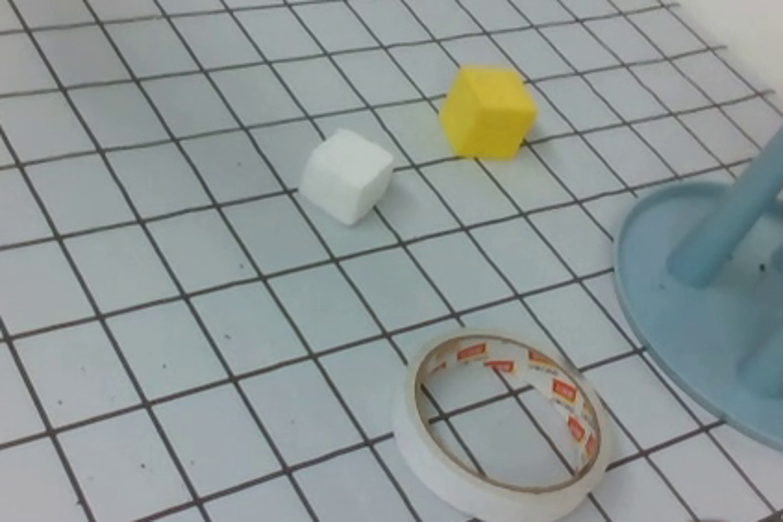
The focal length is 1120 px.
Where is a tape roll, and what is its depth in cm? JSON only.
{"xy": [498, 502], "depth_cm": 42.8}
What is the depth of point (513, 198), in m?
0.581
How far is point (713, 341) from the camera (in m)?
0.538
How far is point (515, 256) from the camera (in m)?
0.552
